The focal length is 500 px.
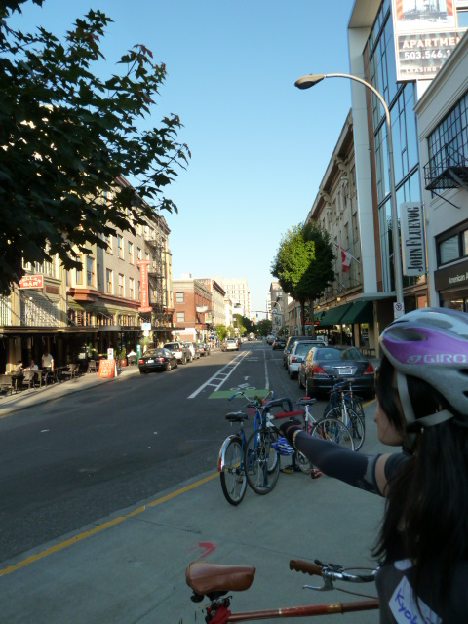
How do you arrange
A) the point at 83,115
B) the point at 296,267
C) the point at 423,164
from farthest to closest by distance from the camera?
1. the point at 296,267
2. the point at 423,164
3. the point at 83,115

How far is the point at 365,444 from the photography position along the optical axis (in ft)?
27.4

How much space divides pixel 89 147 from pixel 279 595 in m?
4.22

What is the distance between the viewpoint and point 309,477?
6516 millimetres

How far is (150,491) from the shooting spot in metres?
6.53

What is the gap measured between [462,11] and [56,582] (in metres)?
25.8

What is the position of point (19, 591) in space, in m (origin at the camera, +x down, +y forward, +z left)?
(2.12, 3.79, 1.62)

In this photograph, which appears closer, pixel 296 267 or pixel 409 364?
pixel 409 364

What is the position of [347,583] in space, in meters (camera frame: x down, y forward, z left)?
(1.99, 3.66, -0.83)

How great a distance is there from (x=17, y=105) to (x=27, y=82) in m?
0.93

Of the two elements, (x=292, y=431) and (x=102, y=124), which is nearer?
(x=292, y=431)

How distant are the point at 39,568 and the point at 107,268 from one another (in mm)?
34776

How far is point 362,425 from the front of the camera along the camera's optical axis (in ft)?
27.1

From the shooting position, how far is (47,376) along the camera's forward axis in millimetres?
23359

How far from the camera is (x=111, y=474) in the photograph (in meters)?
7.53

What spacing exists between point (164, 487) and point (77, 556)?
2427 millimetres

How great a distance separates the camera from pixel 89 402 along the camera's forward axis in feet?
57.9

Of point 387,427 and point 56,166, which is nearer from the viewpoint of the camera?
point 387,427

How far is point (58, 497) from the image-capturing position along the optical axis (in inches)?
255

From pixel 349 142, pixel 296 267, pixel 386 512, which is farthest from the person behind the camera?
pixel 296 267

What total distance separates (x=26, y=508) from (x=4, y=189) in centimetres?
397

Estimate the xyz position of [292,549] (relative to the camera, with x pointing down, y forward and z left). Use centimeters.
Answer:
(203, 426, -50)

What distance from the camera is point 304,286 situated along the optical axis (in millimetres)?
43906
